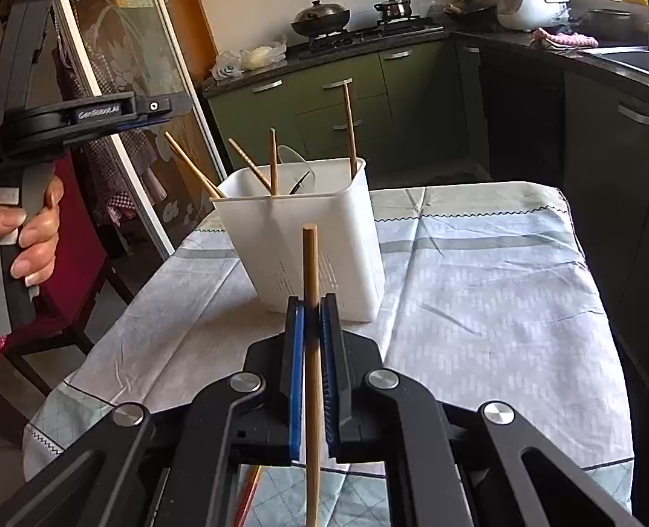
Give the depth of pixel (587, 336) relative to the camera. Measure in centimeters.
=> 28.3
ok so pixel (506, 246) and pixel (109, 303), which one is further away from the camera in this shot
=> pixel (109, 303)
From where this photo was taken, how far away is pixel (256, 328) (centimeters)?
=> 41.6
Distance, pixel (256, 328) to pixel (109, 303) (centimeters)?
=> 169.8
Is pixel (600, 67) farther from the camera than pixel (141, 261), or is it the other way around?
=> pixel (141, 261)
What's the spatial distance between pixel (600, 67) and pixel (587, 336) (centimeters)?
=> 77.8
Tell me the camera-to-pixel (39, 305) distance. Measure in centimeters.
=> 99.0
